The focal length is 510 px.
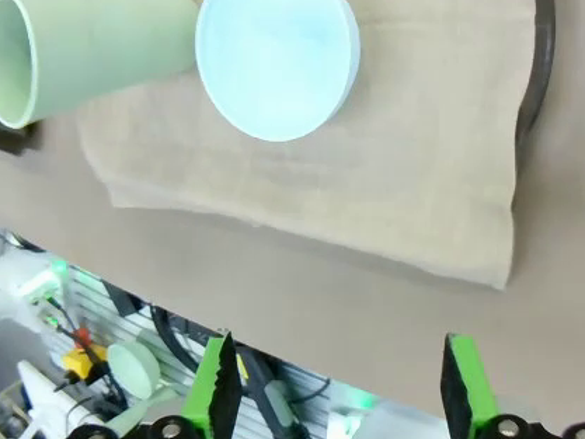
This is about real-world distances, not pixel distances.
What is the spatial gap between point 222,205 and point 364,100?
0.146 m

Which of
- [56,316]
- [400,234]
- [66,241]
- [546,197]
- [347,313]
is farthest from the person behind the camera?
[56,316]

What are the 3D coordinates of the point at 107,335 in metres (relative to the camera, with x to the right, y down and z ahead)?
(-0.372, 0.231, 0.960)

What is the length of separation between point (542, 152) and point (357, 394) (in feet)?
1.466

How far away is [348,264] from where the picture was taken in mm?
397

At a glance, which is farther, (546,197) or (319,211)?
(319,211)

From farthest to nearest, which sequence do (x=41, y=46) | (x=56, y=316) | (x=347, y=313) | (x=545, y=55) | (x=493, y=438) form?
1. (x=56, y=316)
2. (x=347, y=313)
3. (x=41, y=46)
4. (x=545, y=55)
5. (x=493, y=438)

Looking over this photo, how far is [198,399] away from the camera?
0.378ft

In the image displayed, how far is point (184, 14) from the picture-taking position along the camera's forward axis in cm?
35.9

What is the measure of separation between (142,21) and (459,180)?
235 millimetres

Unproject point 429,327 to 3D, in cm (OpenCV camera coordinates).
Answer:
(10.5, 8.3, 37.6)

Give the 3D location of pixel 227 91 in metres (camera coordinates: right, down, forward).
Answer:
(-0.043, -0.084, 0.331)

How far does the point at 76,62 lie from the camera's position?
11.08 inches

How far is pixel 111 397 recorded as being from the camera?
968mm

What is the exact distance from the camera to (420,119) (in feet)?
1.029

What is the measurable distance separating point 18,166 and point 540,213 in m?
0.646

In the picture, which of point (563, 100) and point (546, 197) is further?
point (546, 197)

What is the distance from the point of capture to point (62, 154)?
568 mm

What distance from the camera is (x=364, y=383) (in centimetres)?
43.5

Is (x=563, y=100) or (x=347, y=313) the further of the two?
(x=347, y=313)

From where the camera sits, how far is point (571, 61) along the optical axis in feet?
0.847

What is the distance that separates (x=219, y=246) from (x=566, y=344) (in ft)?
1.008

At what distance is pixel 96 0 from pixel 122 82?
0.206ft
